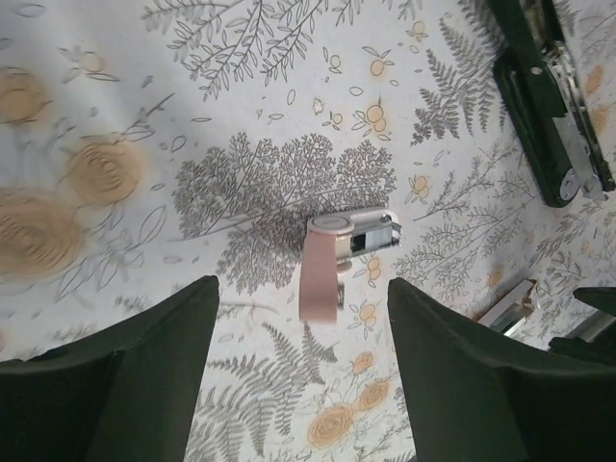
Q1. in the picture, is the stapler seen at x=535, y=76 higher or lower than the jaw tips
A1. Higher.

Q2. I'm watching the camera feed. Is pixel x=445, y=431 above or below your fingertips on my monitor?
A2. Below.

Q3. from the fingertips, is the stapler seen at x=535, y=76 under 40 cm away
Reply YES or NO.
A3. YES.

